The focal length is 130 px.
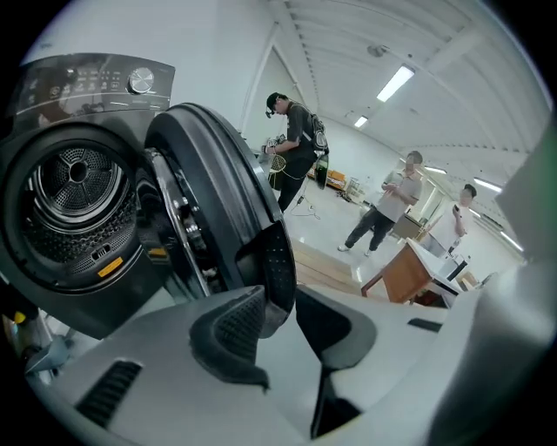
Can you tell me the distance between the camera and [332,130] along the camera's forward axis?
14.284 ft

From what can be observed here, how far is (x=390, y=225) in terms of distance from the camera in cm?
140.5

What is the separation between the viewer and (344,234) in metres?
2.167

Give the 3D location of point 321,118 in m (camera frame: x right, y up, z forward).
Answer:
(1.676, 4.184, 4.266)

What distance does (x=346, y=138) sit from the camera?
4313 mm

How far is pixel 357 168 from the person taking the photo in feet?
15.360

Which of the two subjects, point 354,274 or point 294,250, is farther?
point 354,274

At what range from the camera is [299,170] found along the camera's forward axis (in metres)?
1.290

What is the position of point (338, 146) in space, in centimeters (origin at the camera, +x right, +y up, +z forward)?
(235.7, 306.7, 458.2)

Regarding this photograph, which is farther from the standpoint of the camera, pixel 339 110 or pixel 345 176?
pixel 345 176

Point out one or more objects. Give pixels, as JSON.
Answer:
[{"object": "drum", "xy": [74, 196]}]

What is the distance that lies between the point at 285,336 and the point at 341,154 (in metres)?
5.881

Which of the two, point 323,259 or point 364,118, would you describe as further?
point 364,118

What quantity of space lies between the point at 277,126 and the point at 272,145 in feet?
6.813

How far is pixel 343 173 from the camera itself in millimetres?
4991

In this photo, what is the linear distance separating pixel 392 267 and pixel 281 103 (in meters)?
1.791

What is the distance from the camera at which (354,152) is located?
443.7cm

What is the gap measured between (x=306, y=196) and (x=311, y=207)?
634mm
